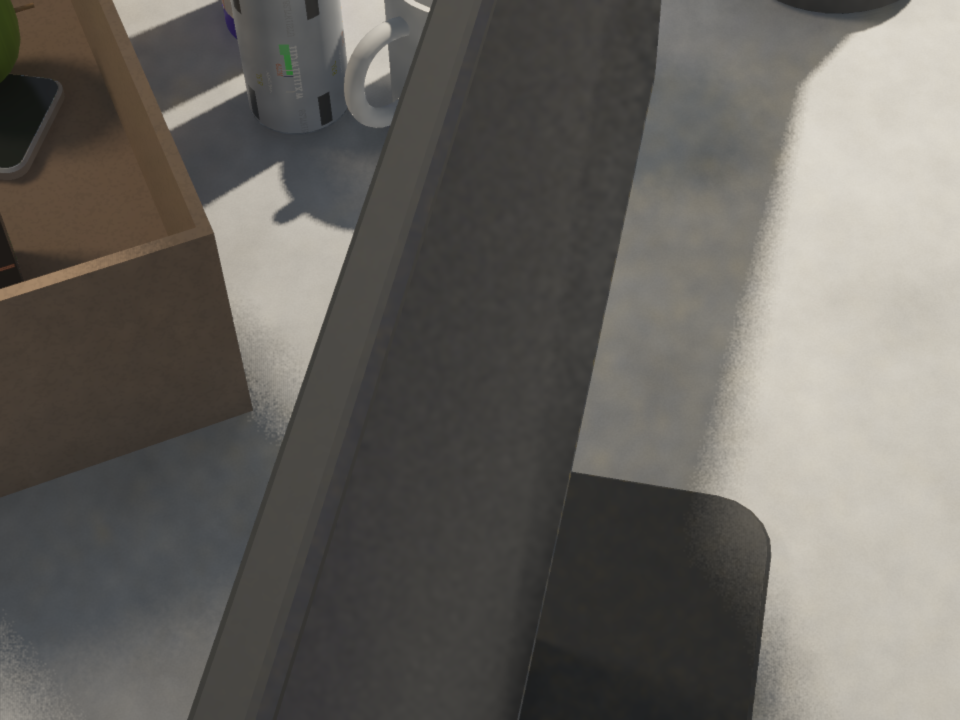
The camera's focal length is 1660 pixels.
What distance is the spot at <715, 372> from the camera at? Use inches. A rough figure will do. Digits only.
30
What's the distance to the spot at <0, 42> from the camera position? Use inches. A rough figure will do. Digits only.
33
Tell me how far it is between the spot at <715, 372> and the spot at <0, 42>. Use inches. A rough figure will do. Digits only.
15
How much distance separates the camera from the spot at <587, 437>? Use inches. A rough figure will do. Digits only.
29
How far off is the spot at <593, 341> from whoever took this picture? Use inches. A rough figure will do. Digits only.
24
